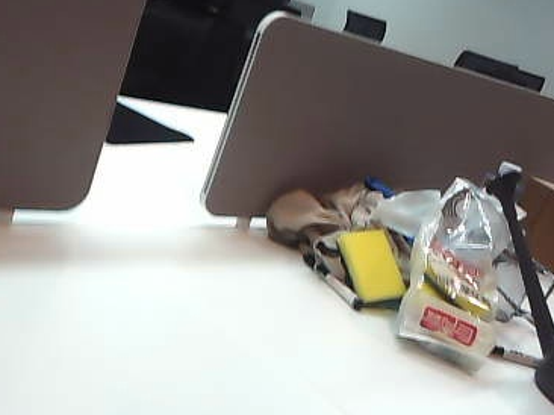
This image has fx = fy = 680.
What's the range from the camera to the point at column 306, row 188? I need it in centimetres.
It's about 114.5cm away.
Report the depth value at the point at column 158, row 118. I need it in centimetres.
It's about 163.1cm away.
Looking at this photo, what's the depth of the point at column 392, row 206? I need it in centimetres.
It's about 105.1cm away.
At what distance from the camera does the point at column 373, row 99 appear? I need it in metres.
It's about 1.130m away.
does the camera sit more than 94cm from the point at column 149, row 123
yes
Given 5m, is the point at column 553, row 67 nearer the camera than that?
yes
